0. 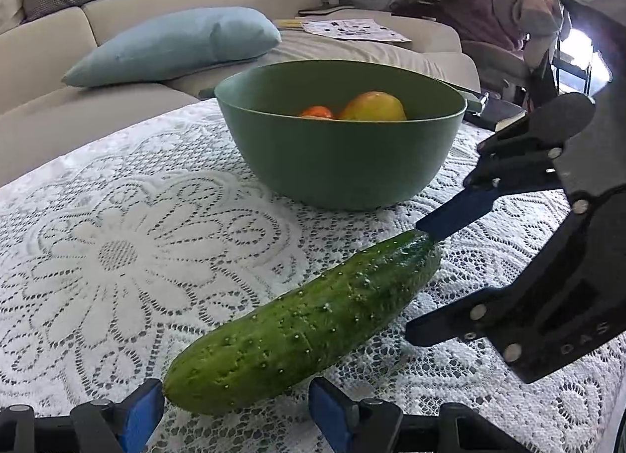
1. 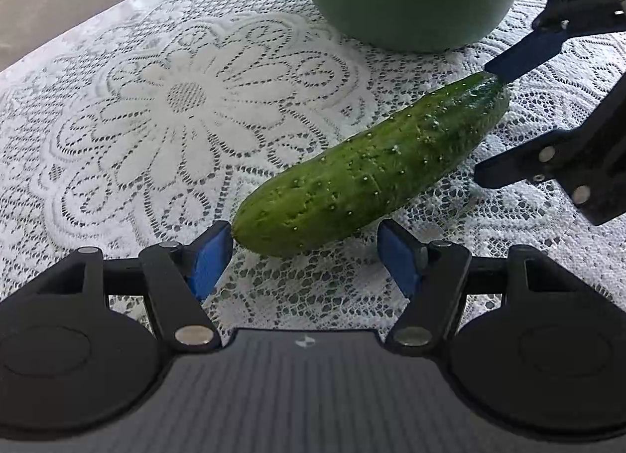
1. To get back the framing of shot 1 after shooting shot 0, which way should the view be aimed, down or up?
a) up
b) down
b
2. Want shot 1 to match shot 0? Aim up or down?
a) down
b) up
b
